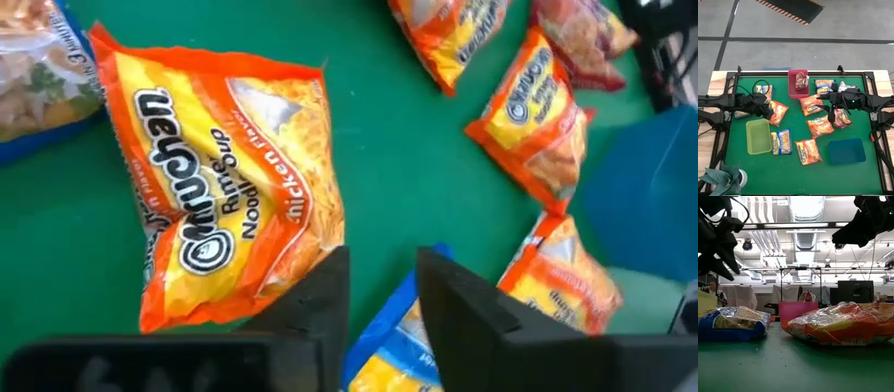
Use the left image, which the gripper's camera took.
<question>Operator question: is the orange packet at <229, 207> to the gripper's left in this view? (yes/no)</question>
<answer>Yes</answer>
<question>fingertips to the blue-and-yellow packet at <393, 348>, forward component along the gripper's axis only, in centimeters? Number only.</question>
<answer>6.7</answer>
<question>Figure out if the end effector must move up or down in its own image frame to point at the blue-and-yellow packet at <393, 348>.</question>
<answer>down</answer>
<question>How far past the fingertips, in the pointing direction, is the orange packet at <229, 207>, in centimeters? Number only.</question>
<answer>4.9</answer>
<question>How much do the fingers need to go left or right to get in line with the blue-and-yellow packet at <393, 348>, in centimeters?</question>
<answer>right by 1.4</answer>
